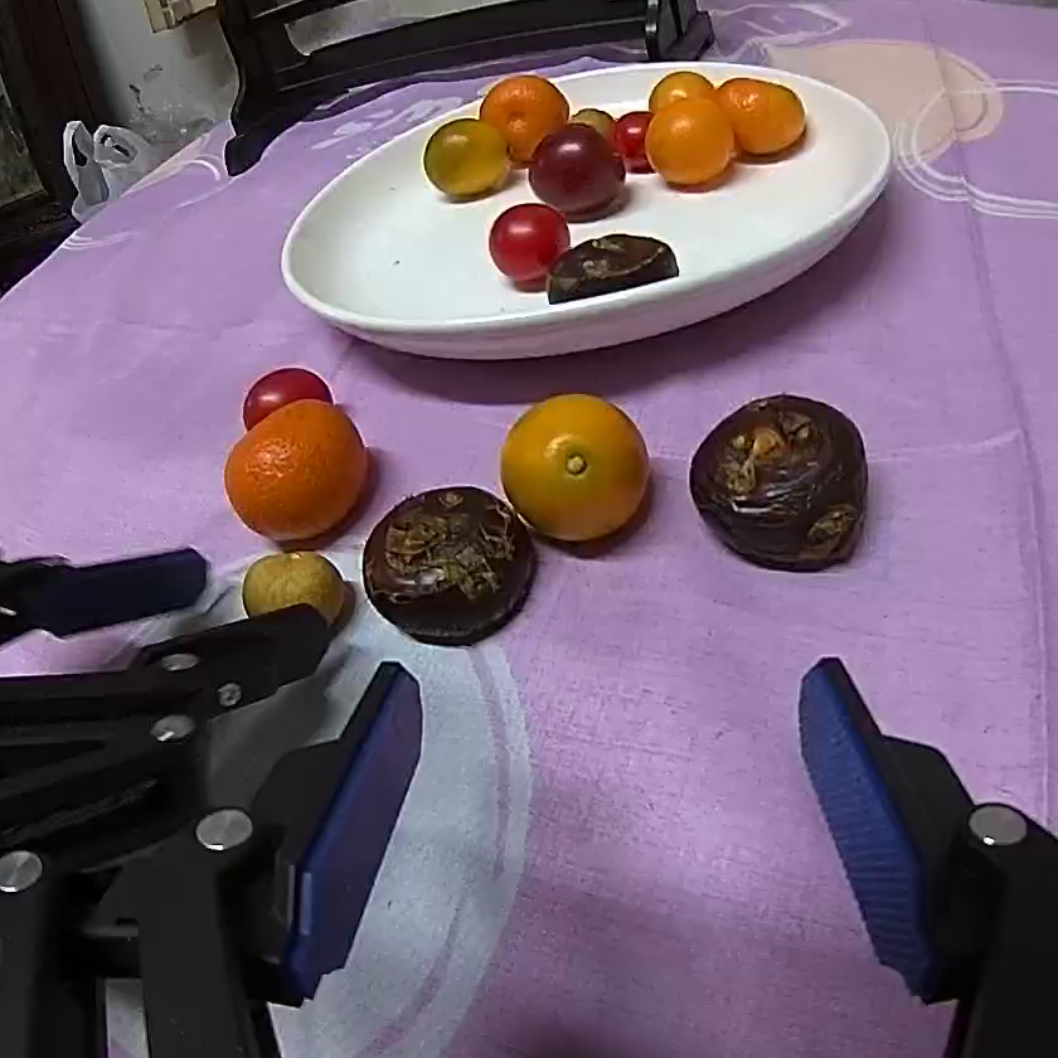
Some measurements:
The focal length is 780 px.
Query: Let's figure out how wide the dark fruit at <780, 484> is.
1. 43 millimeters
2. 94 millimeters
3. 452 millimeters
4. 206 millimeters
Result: 1
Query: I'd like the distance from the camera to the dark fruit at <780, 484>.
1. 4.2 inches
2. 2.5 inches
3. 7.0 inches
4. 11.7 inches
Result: 3
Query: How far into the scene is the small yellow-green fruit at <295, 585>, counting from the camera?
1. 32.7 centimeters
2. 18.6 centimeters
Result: 2
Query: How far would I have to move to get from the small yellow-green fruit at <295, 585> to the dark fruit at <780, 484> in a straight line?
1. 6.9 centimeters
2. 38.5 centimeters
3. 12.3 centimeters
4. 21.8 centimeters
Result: 3
